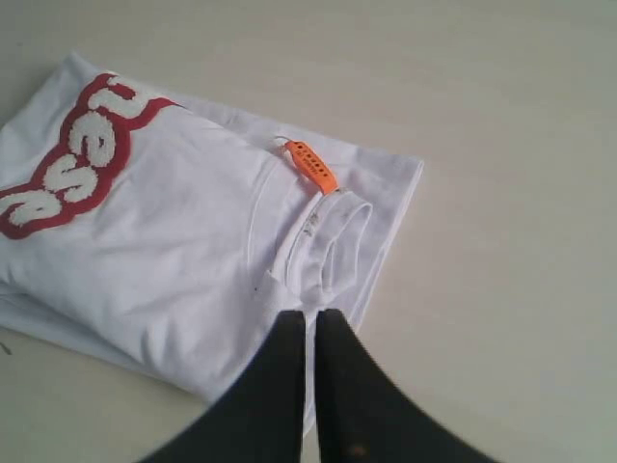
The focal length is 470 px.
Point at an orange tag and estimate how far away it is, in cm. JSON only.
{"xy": [307, 161], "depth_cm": 35.9}
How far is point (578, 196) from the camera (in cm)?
35.5
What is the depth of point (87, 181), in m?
0.37
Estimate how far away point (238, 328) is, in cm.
30.9
